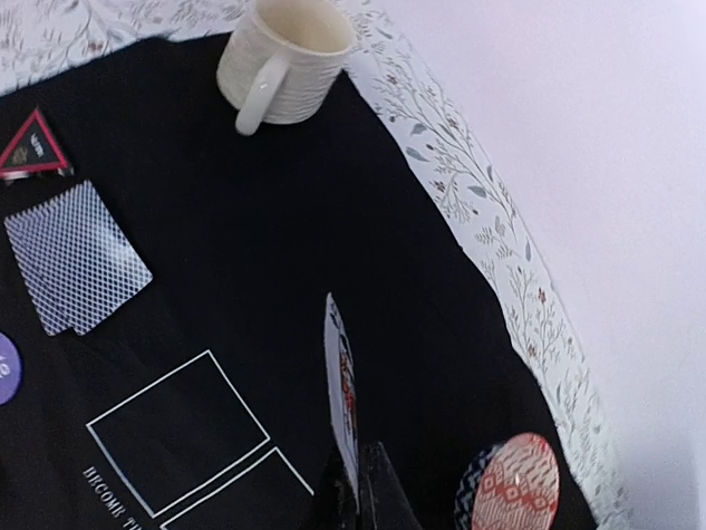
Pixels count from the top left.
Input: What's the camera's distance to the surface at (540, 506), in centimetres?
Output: 27.1 centimetres
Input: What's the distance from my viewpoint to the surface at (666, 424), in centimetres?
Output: 36.0 centimetres
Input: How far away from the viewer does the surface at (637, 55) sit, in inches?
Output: 10.4 inches
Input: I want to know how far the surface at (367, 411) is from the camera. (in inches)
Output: 10.5 inches
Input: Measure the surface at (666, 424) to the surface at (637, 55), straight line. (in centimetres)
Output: 45.7 centimetres
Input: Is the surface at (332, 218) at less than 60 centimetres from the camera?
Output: yes
